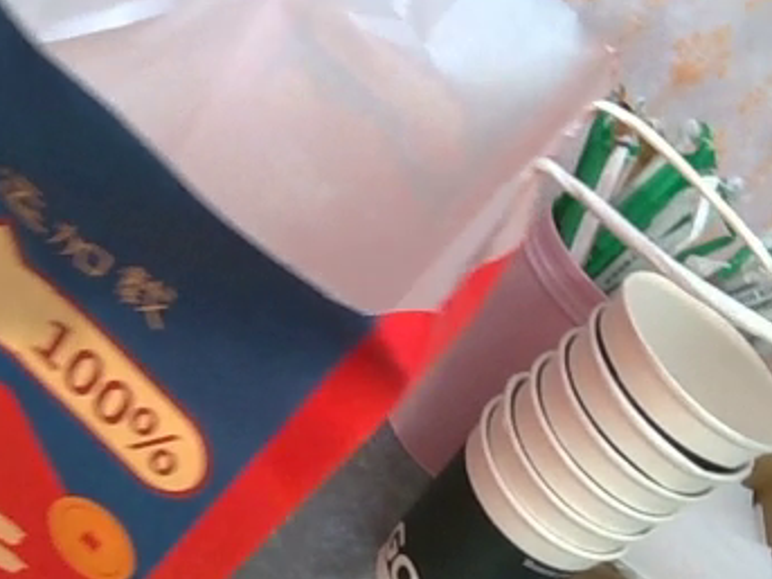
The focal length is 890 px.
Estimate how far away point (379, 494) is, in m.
0.493
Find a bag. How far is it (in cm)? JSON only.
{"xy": [160, 120], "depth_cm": 31.2}
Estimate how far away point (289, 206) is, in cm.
36.2
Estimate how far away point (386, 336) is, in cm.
11.9
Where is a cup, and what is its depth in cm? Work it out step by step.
Position in the image: (669, 334)
Edge pixels: (616, 298), (770, 452)
Size in pixels = sqrt((770 - 616)**2 + (452 - 298)**2) = 218 px
True size ~ 8.1 cm
Distance = focal length * true size / size in pixels = 890 * 8.1 / 218 = 33.1 cm
